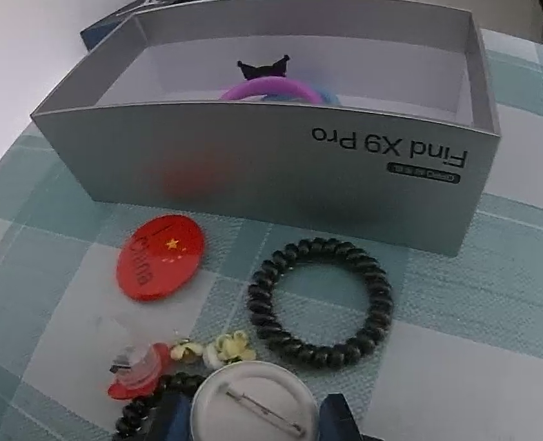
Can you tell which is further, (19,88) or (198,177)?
(19,88)

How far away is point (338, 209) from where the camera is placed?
0.483 ft

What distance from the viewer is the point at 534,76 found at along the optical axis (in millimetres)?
214

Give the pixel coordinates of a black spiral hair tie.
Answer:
(320,300)

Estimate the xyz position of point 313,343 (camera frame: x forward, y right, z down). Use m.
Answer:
(0.134, 0.015, 0.043)

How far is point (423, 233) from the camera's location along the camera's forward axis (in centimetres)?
14.1

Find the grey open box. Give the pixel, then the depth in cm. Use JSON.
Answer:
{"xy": [407, 164], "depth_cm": 11.8}

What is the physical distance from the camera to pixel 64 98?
0.554 ft

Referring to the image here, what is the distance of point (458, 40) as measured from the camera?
162 mm

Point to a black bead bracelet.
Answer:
(138, 417)

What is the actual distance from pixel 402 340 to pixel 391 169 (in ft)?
0.191

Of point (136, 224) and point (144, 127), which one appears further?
point (136, 224)

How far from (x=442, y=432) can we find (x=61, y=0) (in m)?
1.191

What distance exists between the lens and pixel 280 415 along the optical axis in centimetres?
11.3

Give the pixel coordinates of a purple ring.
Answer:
(269, 89)

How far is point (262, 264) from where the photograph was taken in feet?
0.491

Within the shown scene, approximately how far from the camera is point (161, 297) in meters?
0.156

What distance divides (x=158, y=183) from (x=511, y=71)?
23.1 centimetres

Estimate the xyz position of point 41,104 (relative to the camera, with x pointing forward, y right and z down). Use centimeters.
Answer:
(15.6, -10.3, -5.8)

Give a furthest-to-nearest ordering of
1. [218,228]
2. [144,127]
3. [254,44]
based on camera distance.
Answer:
[254,44], [218,228], [144,127]

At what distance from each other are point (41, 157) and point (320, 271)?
207 mm

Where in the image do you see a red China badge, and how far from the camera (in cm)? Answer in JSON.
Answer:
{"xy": [160, 265], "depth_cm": 15.8}

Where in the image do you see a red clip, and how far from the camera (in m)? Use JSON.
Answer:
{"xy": [135, 376], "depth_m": 0.119}
